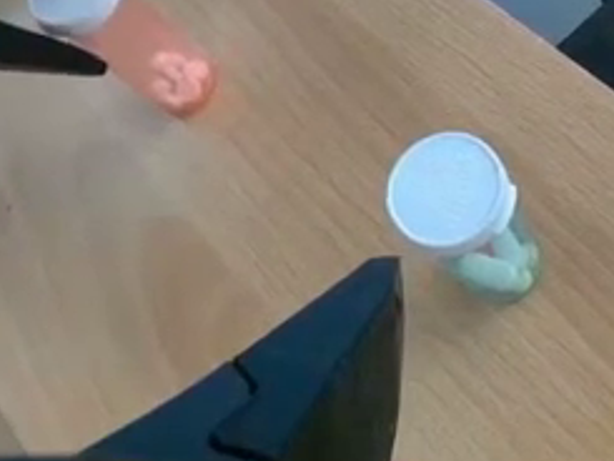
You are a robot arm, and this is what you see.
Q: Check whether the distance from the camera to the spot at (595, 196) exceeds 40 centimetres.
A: No
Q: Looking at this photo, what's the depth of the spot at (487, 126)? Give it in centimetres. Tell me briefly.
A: Roughly 23.9 centimetres.
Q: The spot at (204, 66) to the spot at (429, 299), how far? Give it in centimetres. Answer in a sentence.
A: It's about 12.0 centimetres.
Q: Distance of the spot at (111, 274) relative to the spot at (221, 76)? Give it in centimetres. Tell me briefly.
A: approx 7.4 centimetres
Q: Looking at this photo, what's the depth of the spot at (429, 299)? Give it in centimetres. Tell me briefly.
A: 23.0 centimetres or so.
